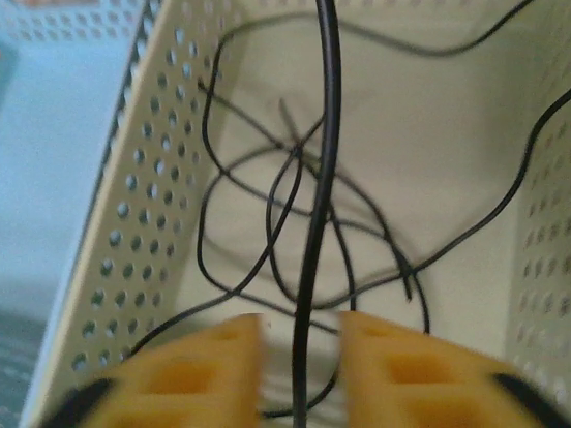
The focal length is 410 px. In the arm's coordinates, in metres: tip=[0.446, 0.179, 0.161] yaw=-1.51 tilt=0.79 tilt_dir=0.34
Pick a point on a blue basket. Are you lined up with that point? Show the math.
Blue basket: at (48, 71)
Spot straight below the gripper: (368, 319)
Offset right in the picture ≈ -0.258 m
Offset up in the picture ≈ 0.205 m
Picture right, in the arm's axes = (cos(yaw), sin(yaw)) = (cos(-1.51), sin(-1.51)) = (0.061, -0.998)
Picture up, in the arm's axes = (-sin(yaw), cos(yaw)) = (0.998, 0.061)
Move = offset right * picture right + offset up * picture up = -0.258 * (0.061, -0.998) + 0.205 * (0.998, 0.061) = (0.189, 0.270) m
Goal = tip + move = (0.446, 0.179) + (0.189, 0.270) = (0.635, 0.449) m
Length of the move = sqrt(0.189^2 + 0.270^2) = 0.330 m
Lined up (within 0.02 m)? 0.330 >= 0.02, so no
